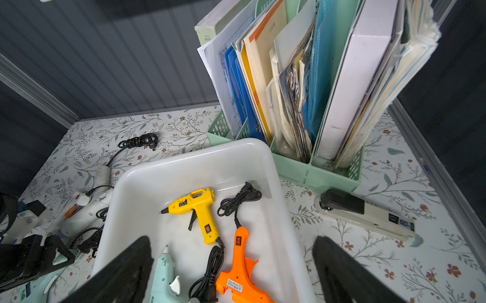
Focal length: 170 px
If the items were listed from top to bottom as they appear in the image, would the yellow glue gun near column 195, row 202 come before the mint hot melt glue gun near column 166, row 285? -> Yes
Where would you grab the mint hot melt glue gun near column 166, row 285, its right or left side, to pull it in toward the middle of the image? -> Right
